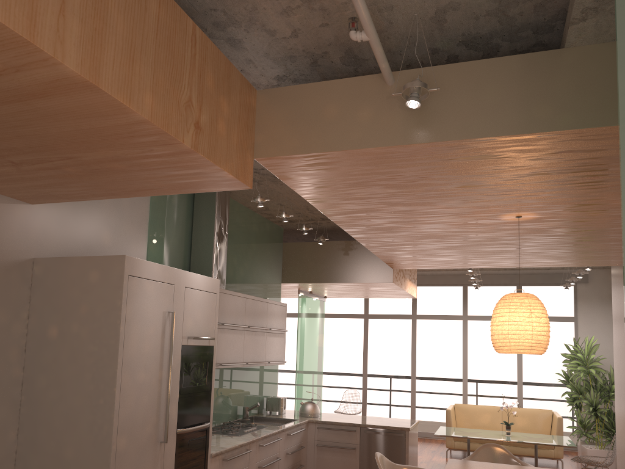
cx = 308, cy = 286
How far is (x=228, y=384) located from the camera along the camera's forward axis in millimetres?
6013

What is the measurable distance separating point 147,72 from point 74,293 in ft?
5.79

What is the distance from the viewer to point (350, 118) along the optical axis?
2.84m

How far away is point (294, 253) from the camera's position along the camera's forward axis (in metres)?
7.48

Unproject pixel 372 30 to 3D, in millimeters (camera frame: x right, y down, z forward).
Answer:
(277, -1104, 2324)

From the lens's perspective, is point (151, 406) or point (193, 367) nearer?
point (151, 406)

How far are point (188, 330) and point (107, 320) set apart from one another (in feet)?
2.52

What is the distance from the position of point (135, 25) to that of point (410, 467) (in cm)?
418

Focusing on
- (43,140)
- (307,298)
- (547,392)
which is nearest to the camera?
(43,140)

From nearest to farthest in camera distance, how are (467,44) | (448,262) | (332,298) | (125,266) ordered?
(467,44)
(125,266)
(448,262)
(332,298)

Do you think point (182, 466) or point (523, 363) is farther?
point (523, 363)

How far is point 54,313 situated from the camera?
3.41 meters

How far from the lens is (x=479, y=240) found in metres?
4.99

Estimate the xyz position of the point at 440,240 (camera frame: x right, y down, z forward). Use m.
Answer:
(1.24, -0.43, 5.08)

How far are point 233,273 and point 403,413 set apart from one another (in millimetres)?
6301

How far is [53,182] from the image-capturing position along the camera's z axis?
3.00 m

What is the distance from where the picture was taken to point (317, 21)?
2722 millimetres

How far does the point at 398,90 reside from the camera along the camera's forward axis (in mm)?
2770

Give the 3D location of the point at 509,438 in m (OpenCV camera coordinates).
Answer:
(2.87, 2.16, 7.68)

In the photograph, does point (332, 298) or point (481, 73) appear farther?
point (332, 298)

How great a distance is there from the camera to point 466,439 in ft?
29.0

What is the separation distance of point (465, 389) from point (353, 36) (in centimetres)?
936

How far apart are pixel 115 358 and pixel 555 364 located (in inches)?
362
